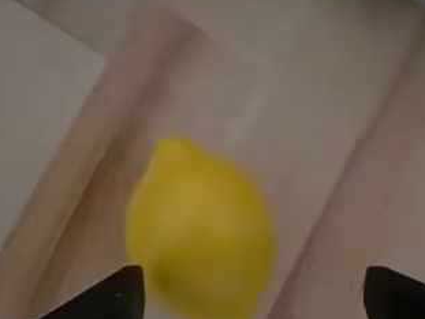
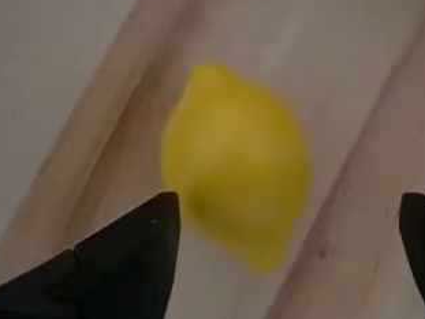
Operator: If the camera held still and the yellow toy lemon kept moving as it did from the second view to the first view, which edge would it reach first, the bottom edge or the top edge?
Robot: the bottom edge
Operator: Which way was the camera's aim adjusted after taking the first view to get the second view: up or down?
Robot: down
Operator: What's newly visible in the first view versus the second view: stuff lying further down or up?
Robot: up
